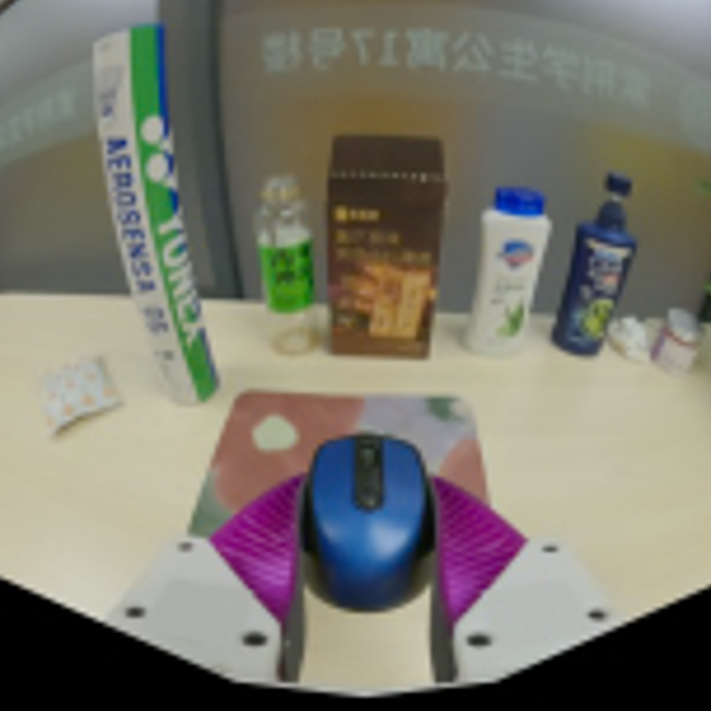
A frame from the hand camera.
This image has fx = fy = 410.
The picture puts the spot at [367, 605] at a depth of 114 mm.
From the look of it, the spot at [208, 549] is 96 mm from the camera.
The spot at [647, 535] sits 275 mm from the camera.
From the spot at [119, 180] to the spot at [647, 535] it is 561 mm.
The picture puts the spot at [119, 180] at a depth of 274 mm.
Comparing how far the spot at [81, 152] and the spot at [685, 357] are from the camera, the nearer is the spot at [685, 357].
